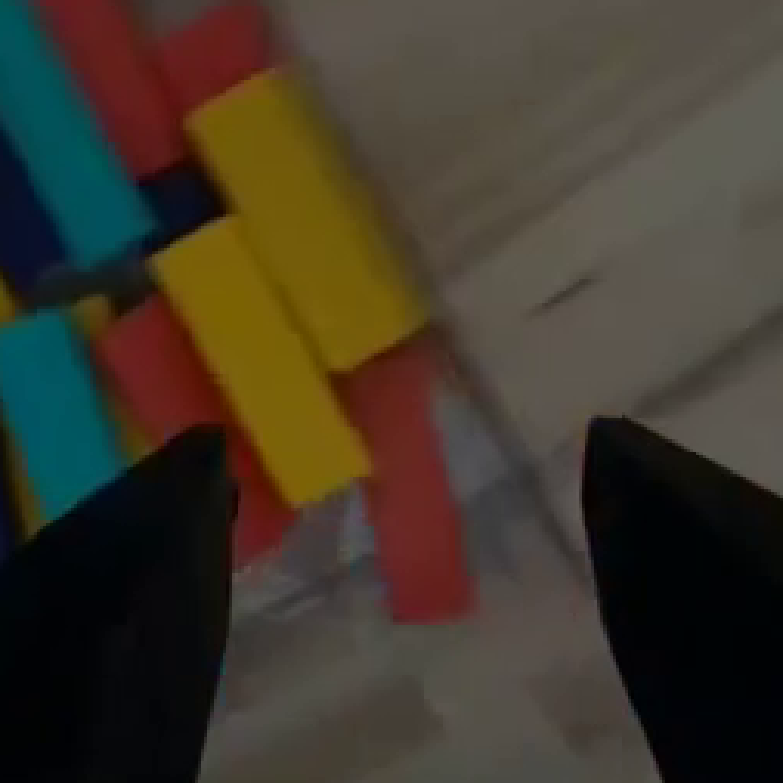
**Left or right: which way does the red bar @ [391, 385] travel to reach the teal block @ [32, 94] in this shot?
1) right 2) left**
2) left

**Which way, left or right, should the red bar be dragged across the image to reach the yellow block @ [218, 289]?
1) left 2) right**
1) left

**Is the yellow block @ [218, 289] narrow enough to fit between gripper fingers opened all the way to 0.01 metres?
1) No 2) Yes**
1) No

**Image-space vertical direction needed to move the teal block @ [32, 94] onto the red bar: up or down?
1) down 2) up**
1) down

